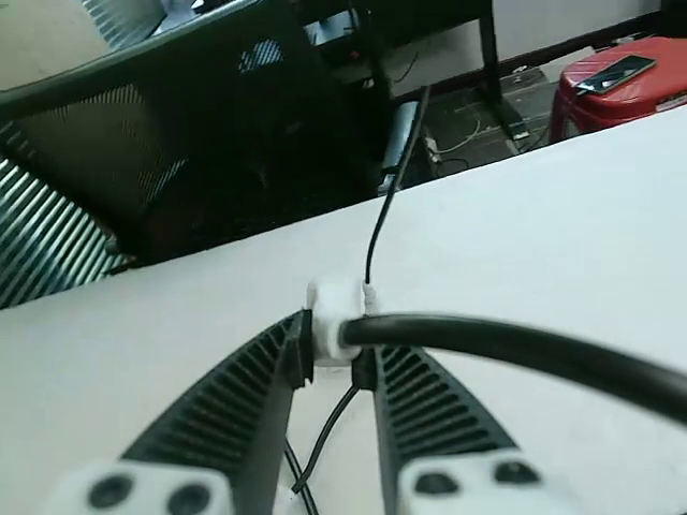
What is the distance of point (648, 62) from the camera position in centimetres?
117.4

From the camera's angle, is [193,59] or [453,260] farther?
[193,59]

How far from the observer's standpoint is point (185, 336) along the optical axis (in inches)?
16.17

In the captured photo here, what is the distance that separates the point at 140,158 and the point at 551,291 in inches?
24.26

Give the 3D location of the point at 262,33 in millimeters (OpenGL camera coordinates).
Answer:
(-111, 274, -594)

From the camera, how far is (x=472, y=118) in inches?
78.32

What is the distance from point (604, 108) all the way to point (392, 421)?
4.056ft

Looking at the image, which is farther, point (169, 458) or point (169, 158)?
point (169, 158)

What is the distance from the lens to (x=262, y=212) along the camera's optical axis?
811 millimetres

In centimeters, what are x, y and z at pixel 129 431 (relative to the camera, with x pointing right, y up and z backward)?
(-16.2, -12.6, -35.2)

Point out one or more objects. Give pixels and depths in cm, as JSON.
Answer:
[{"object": "plug", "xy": [335, 310], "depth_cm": 12.6}]

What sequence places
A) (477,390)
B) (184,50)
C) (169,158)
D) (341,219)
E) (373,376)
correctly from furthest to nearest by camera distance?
(169,158), (184,50), (341,219), (477,390), (373,376)

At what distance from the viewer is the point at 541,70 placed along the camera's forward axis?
211.5 centimetres

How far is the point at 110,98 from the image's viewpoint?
0.626 meters

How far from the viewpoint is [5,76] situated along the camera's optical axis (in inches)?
46.93

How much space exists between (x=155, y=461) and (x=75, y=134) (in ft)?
2.301

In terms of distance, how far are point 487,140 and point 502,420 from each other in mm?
1715

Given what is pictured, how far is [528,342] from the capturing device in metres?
0.084
